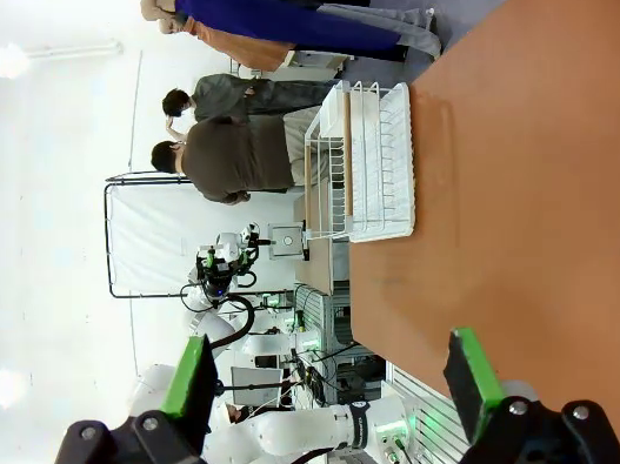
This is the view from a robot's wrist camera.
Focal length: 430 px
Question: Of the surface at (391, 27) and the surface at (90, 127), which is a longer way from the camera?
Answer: the surface at (90, 127)

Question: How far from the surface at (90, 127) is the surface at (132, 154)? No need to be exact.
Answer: 0.6 m

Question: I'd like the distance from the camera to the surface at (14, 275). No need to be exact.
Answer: 3.7 m

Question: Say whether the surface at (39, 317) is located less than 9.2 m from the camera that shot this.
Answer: yes

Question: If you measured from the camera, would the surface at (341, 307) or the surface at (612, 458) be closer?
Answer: the surface at (612, 458)

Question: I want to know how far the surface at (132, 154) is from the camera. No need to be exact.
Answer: 4.2 m

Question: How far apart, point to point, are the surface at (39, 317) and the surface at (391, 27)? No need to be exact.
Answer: 4.1 m

